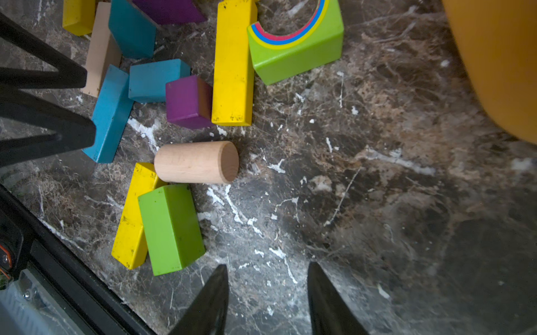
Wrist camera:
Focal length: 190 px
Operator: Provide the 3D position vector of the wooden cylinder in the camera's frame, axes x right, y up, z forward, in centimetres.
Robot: (-4.3, 0.2, 13.3)
